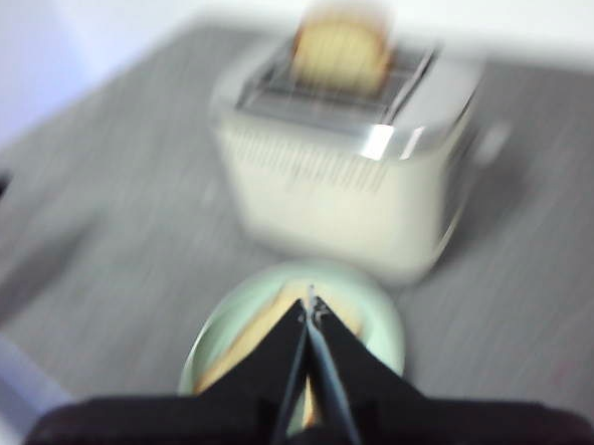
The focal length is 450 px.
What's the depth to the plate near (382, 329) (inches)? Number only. 17
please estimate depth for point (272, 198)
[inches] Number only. 19
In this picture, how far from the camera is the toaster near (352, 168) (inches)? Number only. 15
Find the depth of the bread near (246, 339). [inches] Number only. 17
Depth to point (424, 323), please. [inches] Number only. 17
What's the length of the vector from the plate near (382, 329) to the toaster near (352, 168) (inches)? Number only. 6
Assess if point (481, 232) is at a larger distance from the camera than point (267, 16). no
